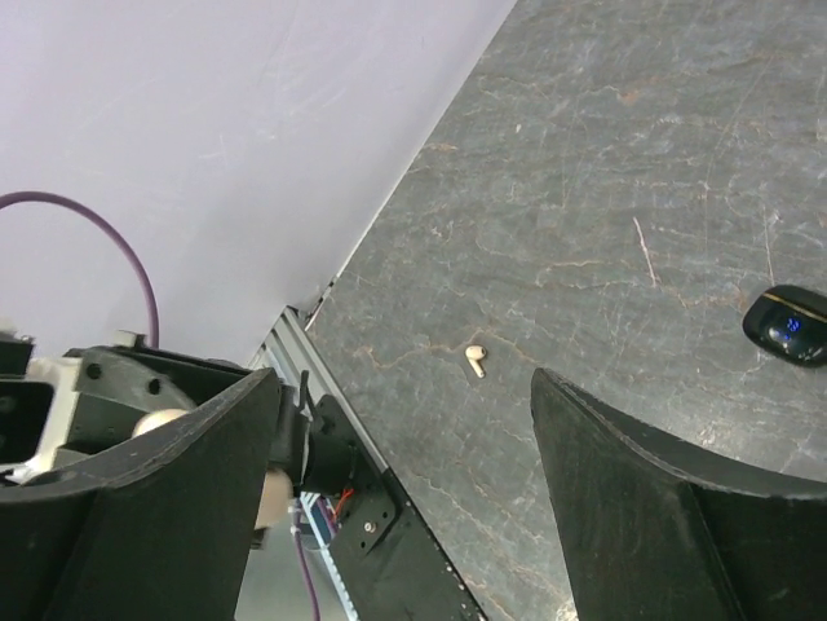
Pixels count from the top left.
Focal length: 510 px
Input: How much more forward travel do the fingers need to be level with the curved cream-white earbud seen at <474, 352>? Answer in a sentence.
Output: Counting only the direction the gripper points, the curved cream-white earbud seen at <474, 352> is ahead of the jaw tips by 20.6 cm.
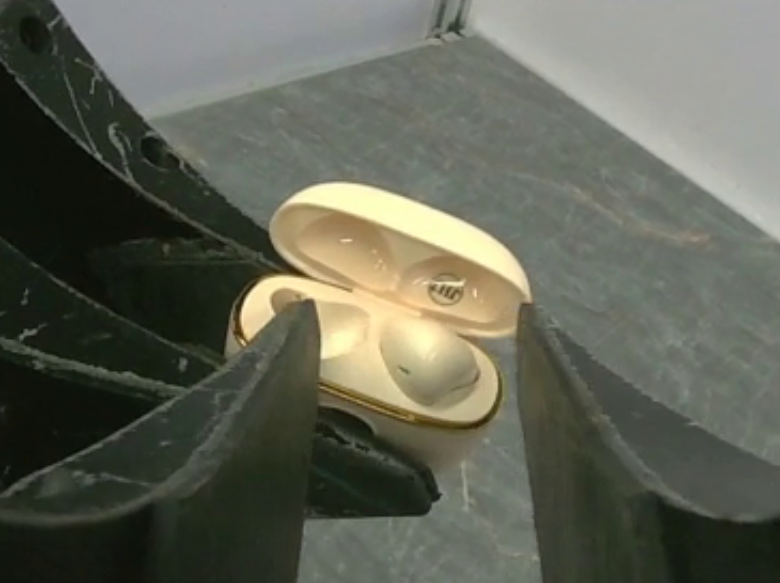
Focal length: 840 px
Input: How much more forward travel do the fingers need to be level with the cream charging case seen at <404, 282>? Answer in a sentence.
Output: Counting only the direction the gripper points, the cream charging case seen at <404, 282> is ahead of the jaw tips by 1.5 cm.
